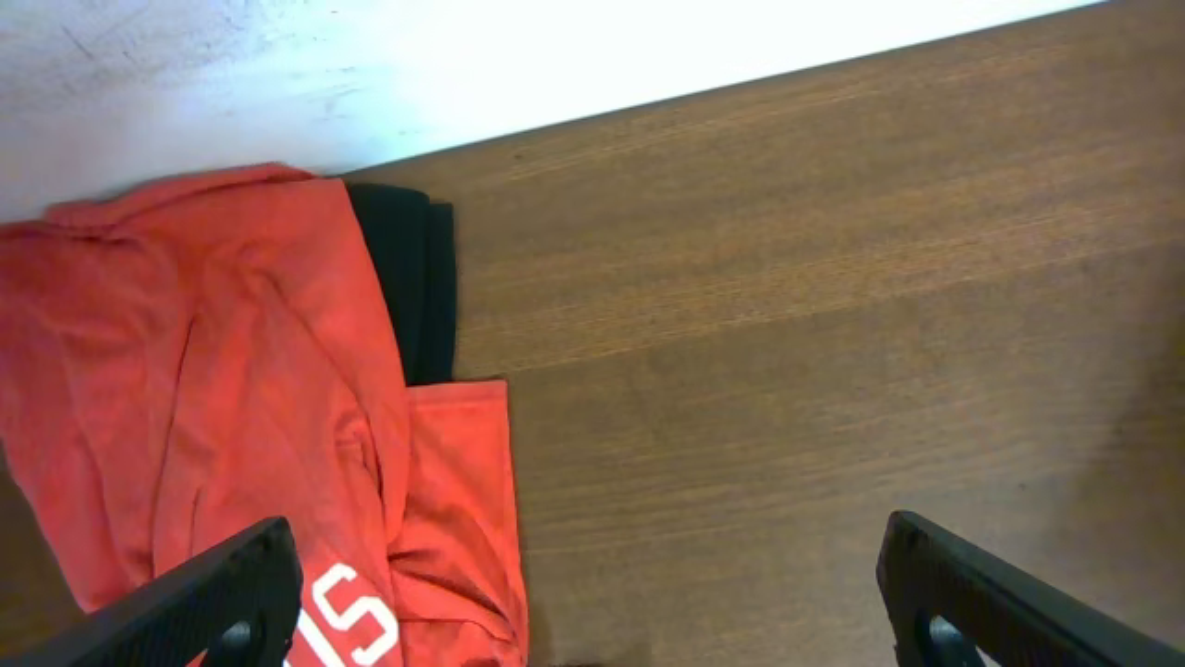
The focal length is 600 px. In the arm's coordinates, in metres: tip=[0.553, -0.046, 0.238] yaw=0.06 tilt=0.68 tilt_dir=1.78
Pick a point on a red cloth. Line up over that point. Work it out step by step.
Red cloth: at (187, 408)
Spot straight below the gripper: (643, 491)
Error right in the image ~ -0.254 m
Error up in the image ~ 0.041 m
Image right, in the arm's axes = (cos(yaw), sin(yaw)) = (cos(0.06), sin(0.06)) = (0.998, 0.060)
Image up, in the arm's axes = (-sin(yaw), cos(yaw)) = (-0.060, 0.998)
Move = error right * image right + error up * image up = -0.254 * (0.998, 0.060) + 0.041 * (-0.060, 0.998) = (-0.256, 0.026) m
New position = tip + move = (0.553, -0.046) + (-0.256, 0.026) = (0.297, -0.020) m
Distance to move = sqrt((-0.256)**2 + 0.026**2) = 0.257 m
Lined up before the move (within 0.02 m)? 0.257 >= 0.02, so no
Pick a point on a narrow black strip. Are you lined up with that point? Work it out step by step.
Narrow black strip: at (411, 262)
Spot straight below the gripper: (643, 491)
Error right in the image ~ -0.136 m
Error up in the image ~ 0.130 m
Image right, in the arm's axes = (cos(yaw), sin(yaw)) = (cos(0.06), sin(0.06)) = (0.998, 0.060)
Image up, in the arm's axes = (-sin(yaw), cos(yaw)) = (-0.060, 0.998)
Move = error right * image right + error up * image up = -0.136 * (0.998, 0.060) + 0.130 * (-0.060, 0.998) = (-0.144, 0.122) m
New position = tip + move = (0.553, -0.046) + (-0.144, 0.122) = (0.409, 0.076) m
Distance to move = sqrt((-0.144)**2 + 0.122**2) = 0.189 m
Lined up (within 0.02 m)? 0.189 >= 0.02, so no
